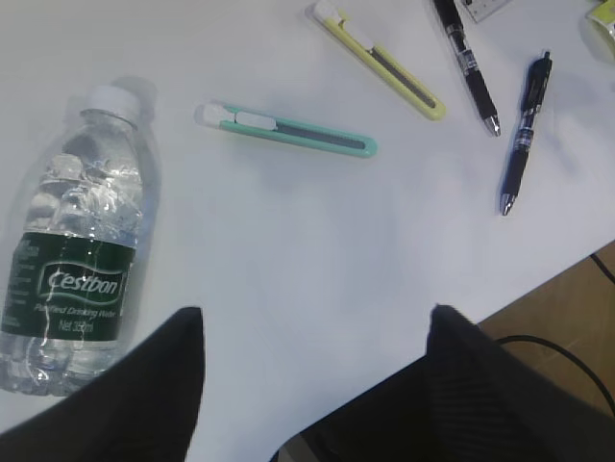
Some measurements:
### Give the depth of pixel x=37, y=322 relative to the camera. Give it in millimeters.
Approximately 245 mm.

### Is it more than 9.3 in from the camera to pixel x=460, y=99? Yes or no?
Yes

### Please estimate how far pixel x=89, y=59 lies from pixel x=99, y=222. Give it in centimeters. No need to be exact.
roughly 13 cm

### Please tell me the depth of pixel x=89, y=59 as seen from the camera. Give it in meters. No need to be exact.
Roughly 0.33 m.

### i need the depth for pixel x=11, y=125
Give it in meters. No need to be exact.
It's about 0.31 m away.

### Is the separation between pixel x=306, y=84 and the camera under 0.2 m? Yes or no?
No

